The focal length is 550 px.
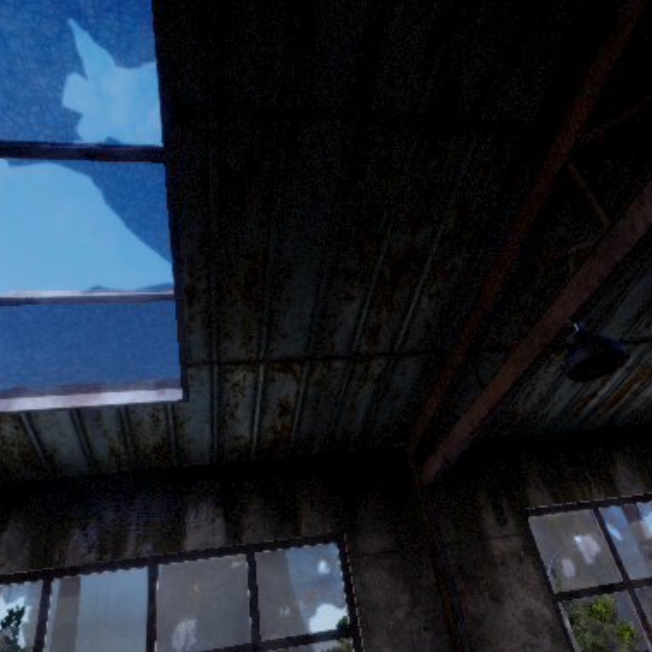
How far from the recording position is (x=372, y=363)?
239 inches

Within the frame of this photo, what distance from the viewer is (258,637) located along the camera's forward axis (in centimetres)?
627

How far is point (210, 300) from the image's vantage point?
4.88 m

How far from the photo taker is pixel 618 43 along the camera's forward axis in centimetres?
345

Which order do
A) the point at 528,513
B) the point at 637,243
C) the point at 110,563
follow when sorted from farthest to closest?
the point at 528,513, the point at 110,563, the point at 637,243

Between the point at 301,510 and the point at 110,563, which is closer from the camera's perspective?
the point at 110,563

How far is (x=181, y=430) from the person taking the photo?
6.47m

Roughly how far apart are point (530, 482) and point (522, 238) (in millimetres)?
4372

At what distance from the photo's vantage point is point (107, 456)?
6624mm

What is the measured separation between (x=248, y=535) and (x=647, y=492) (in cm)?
559

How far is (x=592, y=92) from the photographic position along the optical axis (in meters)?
3.71

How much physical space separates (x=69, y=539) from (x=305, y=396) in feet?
10.2

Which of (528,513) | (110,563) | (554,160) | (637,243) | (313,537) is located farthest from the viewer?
(528,513)

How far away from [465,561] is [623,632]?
4087 cm

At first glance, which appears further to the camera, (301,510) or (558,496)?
(558,496)

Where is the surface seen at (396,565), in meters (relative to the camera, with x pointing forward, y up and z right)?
(6.85, -2.86, 0.86)

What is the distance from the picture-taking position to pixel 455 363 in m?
6.06

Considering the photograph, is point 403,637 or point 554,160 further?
point 403,637

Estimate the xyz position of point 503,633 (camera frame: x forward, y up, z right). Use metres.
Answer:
(6.62, -3.53, 2.05)

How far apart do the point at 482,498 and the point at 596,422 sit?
7.28 ft

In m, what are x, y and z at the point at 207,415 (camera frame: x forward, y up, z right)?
(6.31, -0.99, -1.33)

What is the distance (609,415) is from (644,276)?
10.4 ft

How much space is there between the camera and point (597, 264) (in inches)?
149
